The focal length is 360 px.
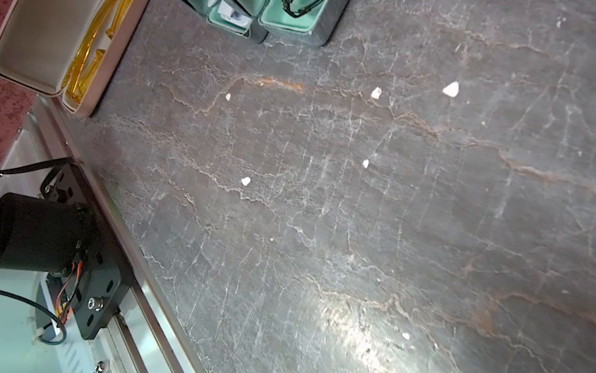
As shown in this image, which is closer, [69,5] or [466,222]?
[466,222]

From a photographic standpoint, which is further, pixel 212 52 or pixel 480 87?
pixel 212 52

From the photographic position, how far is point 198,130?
0.34 meters

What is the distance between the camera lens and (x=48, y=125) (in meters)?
0.56

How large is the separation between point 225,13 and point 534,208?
27.5 cm

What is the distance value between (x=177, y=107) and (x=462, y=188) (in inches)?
11.11

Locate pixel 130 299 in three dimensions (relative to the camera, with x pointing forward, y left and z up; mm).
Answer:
(334, 142, -93)

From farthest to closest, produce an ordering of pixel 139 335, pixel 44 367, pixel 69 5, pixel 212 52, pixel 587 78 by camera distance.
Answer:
pixel 69 5
pixel 44 367
pixel 212 52
pixel 139 335
pixel 587 78

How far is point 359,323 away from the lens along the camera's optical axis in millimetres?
194

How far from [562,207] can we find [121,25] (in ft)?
1.57

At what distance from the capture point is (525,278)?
147 millimetres

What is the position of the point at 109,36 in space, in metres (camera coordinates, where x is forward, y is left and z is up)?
(0.468, 0.212, 0.160)

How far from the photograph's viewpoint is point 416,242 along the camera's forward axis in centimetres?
18.5

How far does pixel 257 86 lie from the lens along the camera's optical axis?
0.30m

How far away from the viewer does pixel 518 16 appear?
18.1cm

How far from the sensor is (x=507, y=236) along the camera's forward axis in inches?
6.18

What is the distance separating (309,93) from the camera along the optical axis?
0.863 feet

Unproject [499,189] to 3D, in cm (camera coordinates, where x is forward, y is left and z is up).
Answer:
(16.5, -10.1, -0.2)

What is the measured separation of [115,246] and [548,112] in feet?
1.19

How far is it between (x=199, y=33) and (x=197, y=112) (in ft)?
0.27

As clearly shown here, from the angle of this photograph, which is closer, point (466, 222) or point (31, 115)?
point (466, 222)

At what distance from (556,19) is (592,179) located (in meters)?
0.08

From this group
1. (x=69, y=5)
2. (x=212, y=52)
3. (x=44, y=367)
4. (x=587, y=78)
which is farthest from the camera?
(x=69, y=5)
